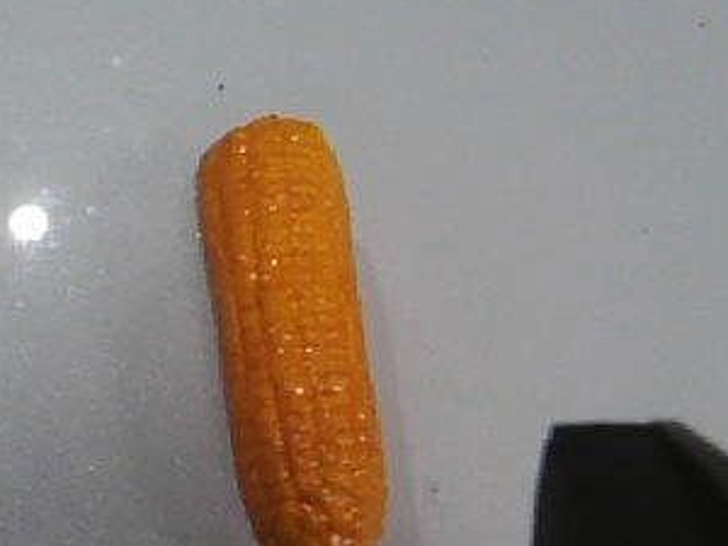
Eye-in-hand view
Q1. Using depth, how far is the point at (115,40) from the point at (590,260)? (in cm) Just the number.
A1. 17

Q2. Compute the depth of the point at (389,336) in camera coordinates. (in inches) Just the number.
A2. 14

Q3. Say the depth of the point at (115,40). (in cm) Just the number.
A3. 40

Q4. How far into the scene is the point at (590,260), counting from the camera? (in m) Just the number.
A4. 0.37

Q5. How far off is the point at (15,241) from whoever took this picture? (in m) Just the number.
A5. 0.37

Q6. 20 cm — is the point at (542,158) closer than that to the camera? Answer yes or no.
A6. no

